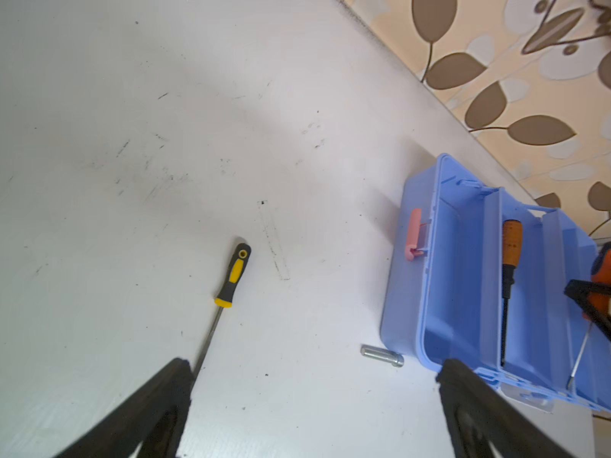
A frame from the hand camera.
If this photo were cropped to just its right half, would most of the pink handle at (415, 218) survive the crop?
=> yes
Which piece, left or right, would the black-and-yellow screwdriver at (239, 260) land in if the picture were sliced top to bottom at a point between the black-and-yellow screwdriver at (239, 260) and the pink handle at (415, 218)?
=> left
Would packing the black-and-yellow screwdriver at (239, 260) away shrink the tally of items left of the gripper in the camera's view?
=> yes
